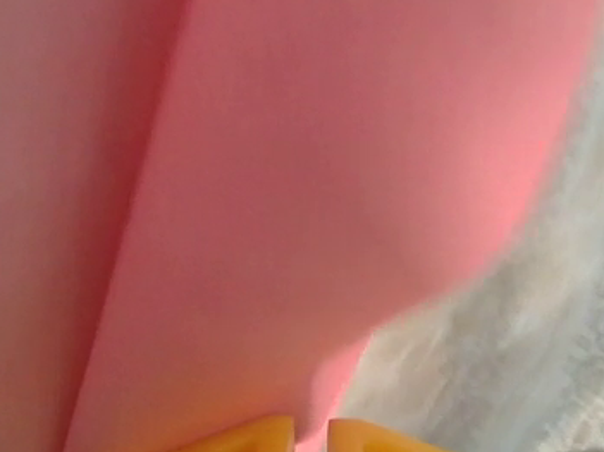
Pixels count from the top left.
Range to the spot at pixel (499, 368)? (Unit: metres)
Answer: Approx. 0.165 metres.
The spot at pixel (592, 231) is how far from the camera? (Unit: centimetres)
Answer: Approx. 17.6 centimetres.
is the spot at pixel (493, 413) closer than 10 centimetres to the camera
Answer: No.
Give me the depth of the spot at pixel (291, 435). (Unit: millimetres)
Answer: Approx. 88 millimetres.
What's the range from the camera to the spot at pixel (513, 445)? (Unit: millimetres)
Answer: Approx. 207 millimetres.
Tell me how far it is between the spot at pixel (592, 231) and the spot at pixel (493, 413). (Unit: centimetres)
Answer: Approx. 5.4 centimetres.
